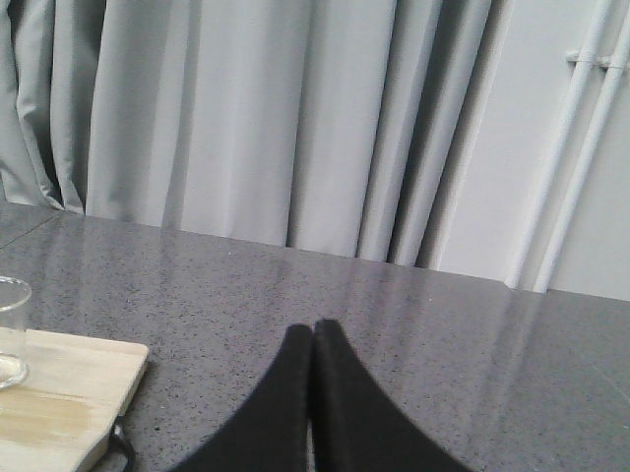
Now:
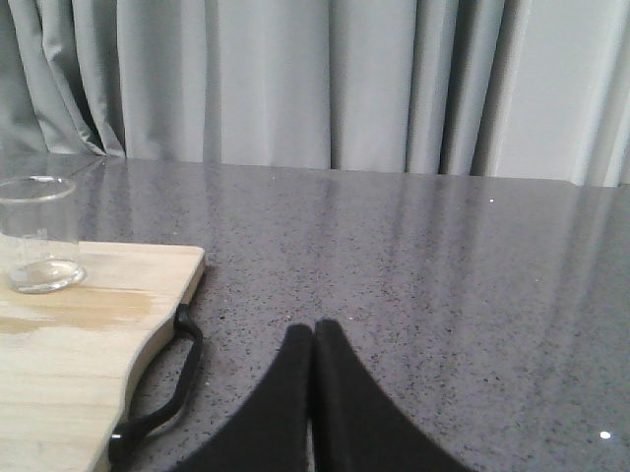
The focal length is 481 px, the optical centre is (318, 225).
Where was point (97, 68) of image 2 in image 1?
[68, 129]
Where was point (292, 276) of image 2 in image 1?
[231, 381]
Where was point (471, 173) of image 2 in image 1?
[416, 264]
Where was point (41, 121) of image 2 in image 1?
[3, 170]
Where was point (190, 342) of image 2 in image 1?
[123, 458]
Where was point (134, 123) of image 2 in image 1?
[97, 183]
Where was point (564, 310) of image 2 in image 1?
[476, 438]
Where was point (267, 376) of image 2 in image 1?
on the gripper
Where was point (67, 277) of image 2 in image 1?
[9, 377]
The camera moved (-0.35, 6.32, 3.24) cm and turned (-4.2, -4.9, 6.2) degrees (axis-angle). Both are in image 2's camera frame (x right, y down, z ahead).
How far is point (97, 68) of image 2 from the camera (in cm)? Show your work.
Same point in image 1: (68, 129)
Lens distortion: small
With the camera's turn undone = (68, 129) rotated by (4.2, 4.9, -6.2) degrees = (104, 121)
Disparity in y = 121 - 68 = 53 px
Pixels from centre = 121 - 225 = -104 px
Depth = (focal length · move down - pixels from centre · move ahead) / disparity = (481 · 6.32 - (-104) · 3.24) / 53 = (3039.92 - (-336.96)) / 53 = 3376.88 / 53 = 63.7 cm
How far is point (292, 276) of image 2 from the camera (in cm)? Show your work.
Same point in image 1: (231, 381)
Lens distortion: small
With the camera's turn undone = (231, 381) rotated by (4.2, 4.9, -6.2) degrees = (289, 348)
Disparity in y = 348 - 276 = 72 px
Pixels from centre = 348 - 225 = 123 px
Depth = (focal length · move down - pixels from centre · move ahead) / disparity = (481 · 6.32 - 123 · 3.24) / 72 = (3039.92 - 398.52) / 72 = 2641.4 / 72 = 36.7 cm
